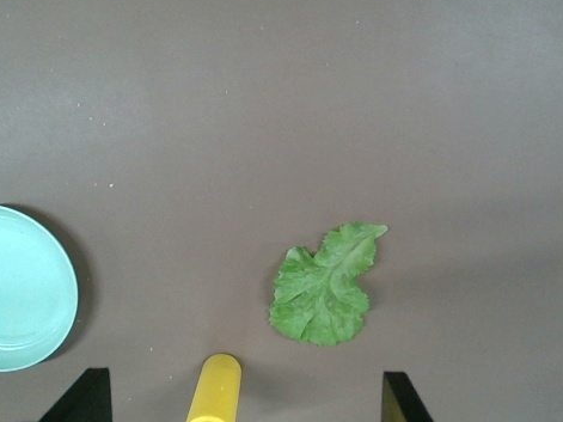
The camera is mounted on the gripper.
How far does the point at (85,144) lie from the point of view of this shot, in centimetres? Just the number.

52.1

Does the point at (127,301) sit beyond the 90 cm mark from the camera? Return a boolean.

False

How much distance separates the camera from the point at (294,126), in centimetres? Just the number.

51.8

